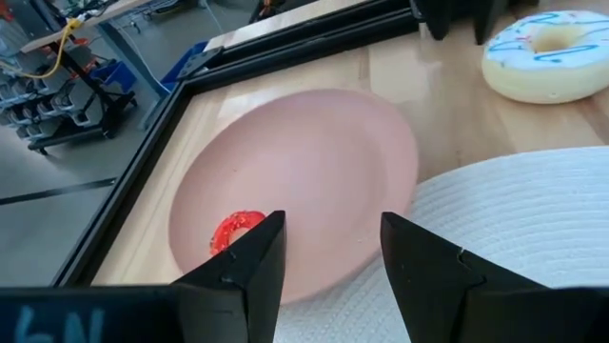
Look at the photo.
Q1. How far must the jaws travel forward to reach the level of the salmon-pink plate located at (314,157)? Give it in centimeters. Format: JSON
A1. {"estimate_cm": 15.3}

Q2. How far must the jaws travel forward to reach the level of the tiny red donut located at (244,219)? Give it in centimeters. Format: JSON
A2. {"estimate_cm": 9.6}

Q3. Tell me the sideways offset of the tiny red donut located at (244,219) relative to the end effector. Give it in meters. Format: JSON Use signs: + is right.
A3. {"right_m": -0.055}

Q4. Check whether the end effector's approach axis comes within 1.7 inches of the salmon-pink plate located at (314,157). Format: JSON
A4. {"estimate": true}

